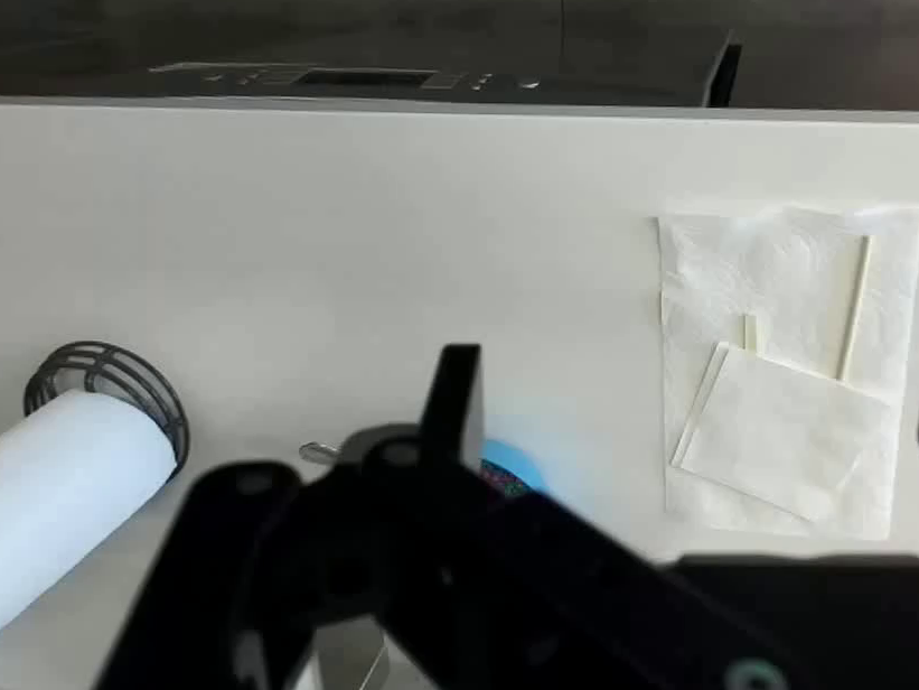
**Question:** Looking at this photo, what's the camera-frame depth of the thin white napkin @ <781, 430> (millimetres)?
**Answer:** About 634 millimetres

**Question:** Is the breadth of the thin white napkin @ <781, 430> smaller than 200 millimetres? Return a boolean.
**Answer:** True

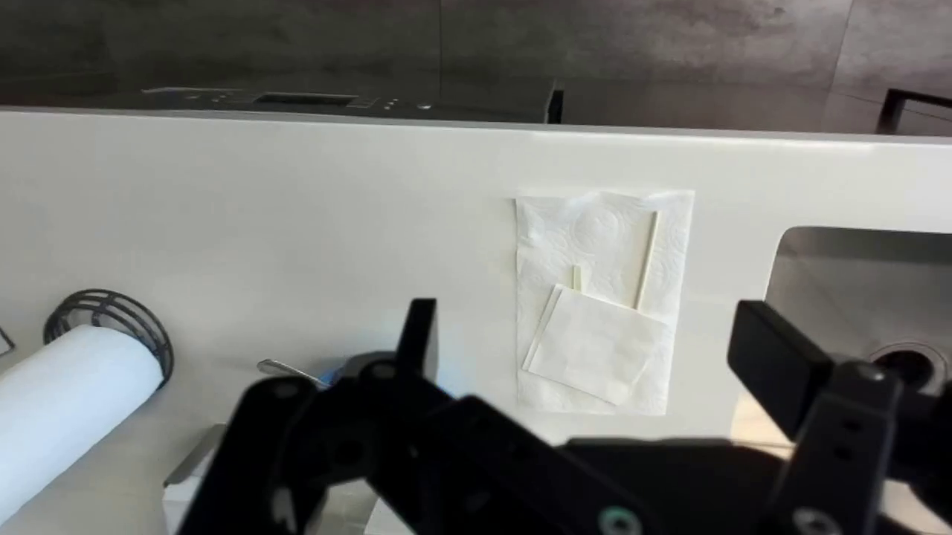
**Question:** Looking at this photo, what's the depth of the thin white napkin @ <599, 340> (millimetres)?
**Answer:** About 619 millimetres

